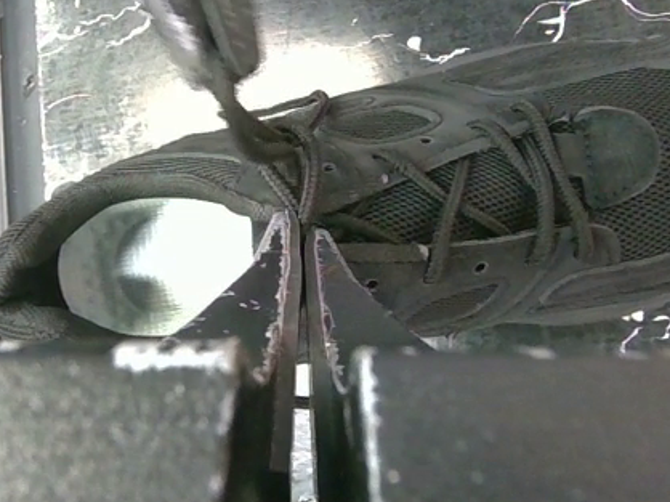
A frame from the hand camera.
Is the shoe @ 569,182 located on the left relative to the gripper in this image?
no
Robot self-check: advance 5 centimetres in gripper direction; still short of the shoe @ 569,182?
no
